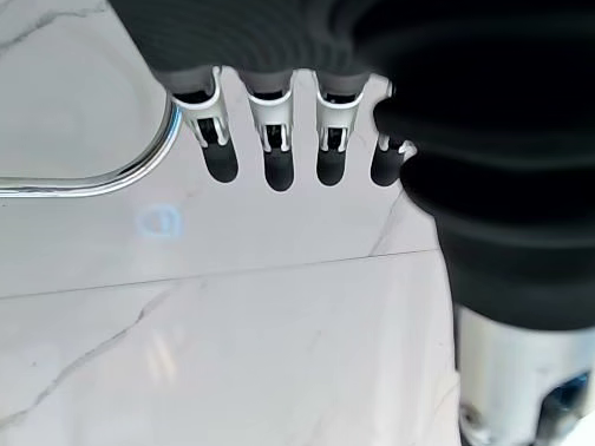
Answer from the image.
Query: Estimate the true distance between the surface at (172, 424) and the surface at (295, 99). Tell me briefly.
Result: Straight line: 0.509 m.
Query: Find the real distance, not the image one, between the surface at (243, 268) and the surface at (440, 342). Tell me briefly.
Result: Looks like 0.534 m.
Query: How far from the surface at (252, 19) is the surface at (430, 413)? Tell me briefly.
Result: Roughly 0.978 m.
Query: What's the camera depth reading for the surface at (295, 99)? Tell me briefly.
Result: 0.560 m, roughly.
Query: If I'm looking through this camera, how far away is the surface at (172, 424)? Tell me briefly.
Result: Estimated at 0.539 m.
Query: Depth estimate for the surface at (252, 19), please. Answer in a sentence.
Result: Its depth is about 0.066 m.
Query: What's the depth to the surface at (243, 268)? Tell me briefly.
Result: Looks like 0.559 m.
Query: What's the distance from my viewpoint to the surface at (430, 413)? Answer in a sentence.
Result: Its depth is about 0.841 m.
